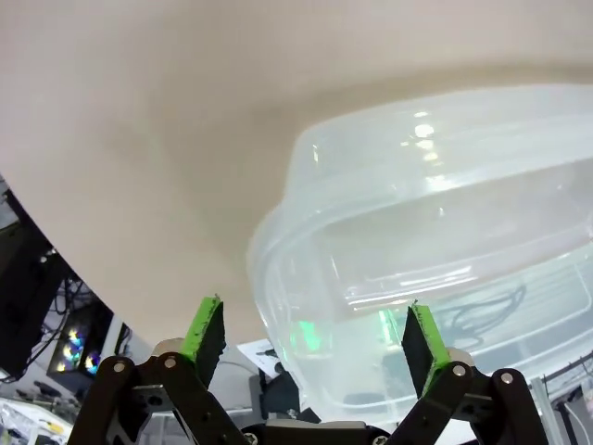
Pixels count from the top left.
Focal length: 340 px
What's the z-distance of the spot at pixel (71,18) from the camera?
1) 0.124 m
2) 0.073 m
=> 1
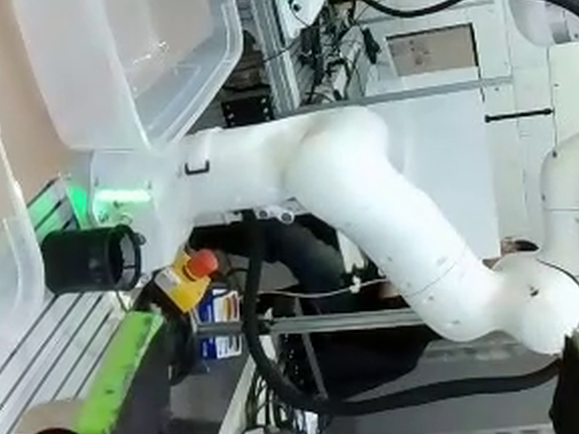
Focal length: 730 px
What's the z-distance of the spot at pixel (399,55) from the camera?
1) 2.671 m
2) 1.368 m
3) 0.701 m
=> 1
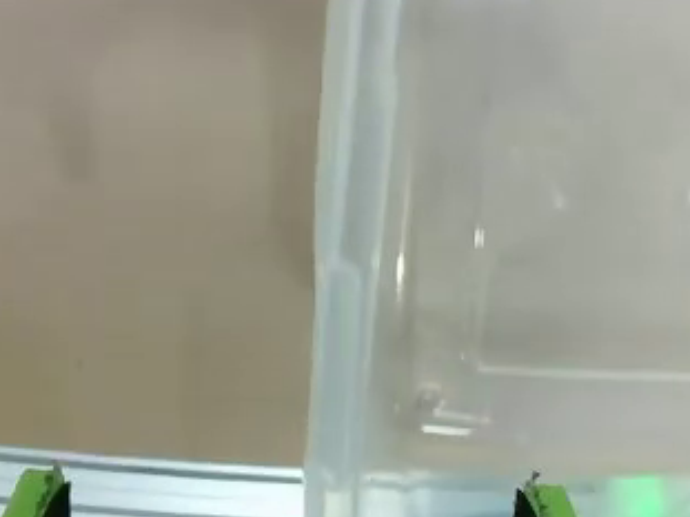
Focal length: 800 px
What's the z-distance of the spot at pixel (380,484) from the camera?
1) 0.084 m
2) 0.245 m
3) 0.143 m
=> 2
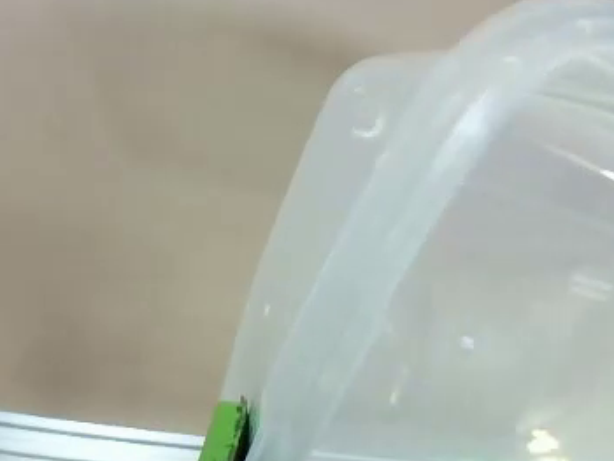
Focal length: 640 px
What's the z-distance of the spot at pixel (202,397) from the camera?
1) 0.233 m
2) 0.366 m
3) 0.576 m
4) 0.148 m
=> 2
